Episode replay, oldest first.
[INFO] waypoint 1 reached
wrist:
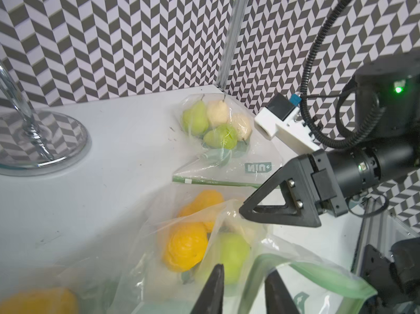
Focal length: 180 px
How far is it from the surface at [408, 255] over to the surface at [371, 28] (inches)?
18.5 in
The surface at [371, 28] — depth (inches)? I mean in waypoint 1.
15.5 in
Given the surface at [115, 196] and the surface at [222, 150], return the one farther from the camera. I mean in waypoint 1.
the surface at [222, 150]
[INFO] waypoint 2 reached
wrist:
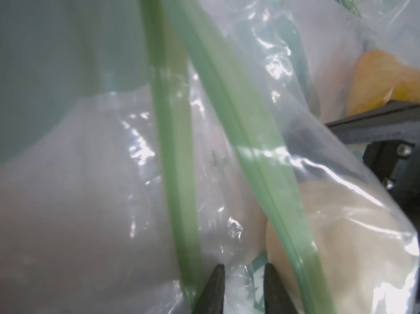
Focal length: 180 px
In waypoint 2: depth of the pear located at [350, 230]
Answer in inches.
2.8 in
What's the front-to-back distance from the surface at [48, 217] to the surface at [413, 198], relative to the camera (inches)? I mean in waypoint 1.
5.8 in
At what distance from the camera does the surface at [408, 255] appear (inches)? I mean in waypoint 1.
9.4 in
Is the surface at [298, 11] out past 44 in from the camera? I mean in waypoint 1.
no
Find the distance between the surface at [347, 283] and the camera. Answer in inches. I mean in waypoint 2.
2.5 in
